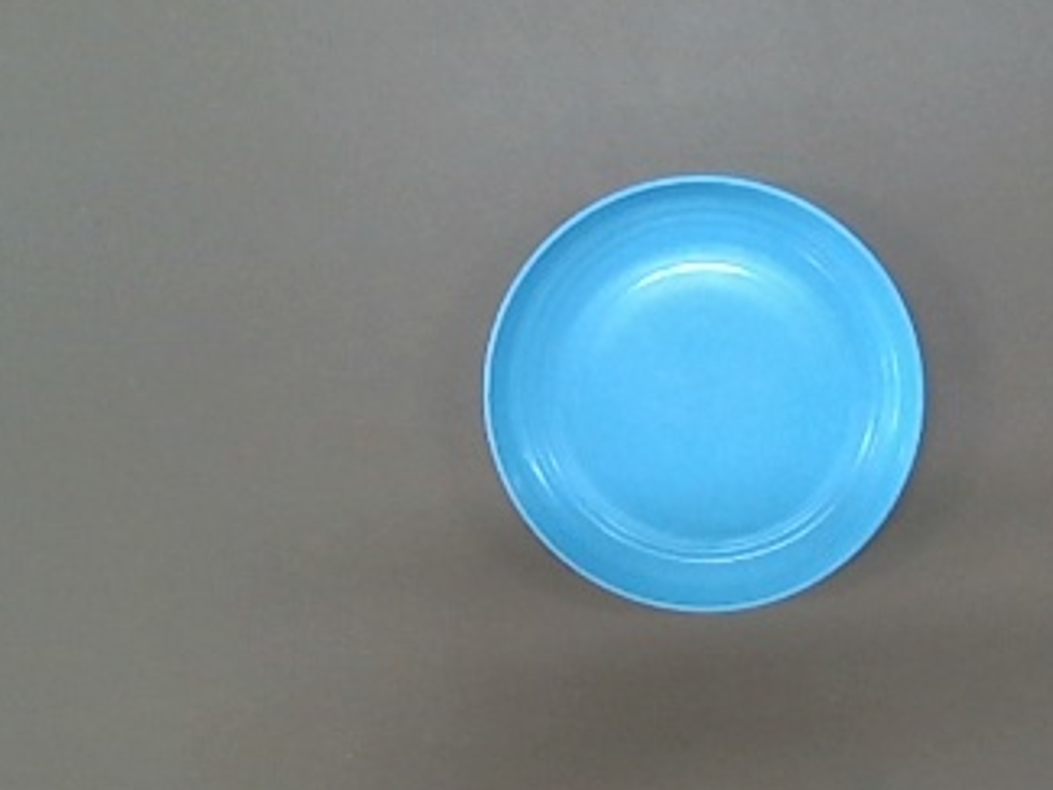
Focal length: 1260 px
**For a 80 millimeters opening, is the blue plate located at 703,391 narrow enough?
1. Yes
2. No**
2. No

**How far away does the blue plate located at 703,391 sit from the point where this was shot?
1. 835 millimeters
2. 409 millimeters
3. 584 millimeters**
3. 584 millimeters

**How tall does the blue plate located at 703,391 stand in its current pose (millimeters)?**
22 millimeters.

